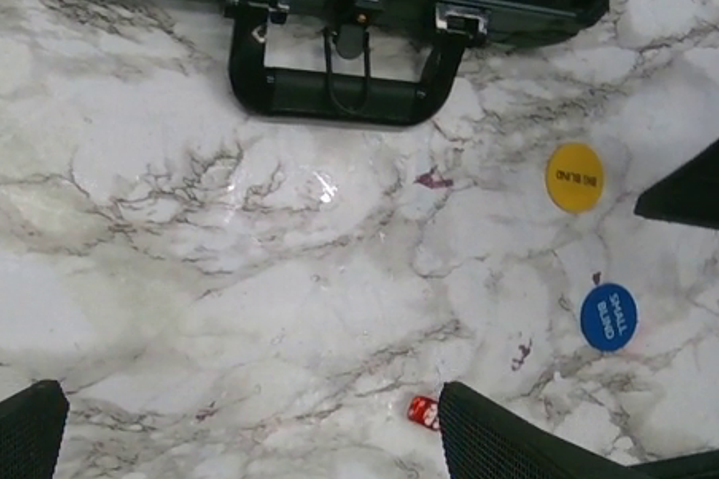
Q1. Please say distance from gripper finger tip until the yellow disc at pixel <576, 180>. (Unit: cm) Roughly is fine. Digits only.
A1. 37

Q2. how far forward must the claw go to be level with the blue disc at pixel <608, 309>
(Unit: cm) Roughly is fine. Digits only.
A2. 21

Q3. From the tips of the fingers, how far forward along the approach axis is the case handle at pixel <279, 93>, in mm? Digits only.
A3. 235

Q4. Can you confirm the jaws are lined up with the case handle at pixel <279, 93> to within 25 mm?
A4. no

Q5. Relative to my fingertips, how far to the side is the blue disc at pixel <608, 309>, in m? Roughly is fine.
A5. 0.24 right

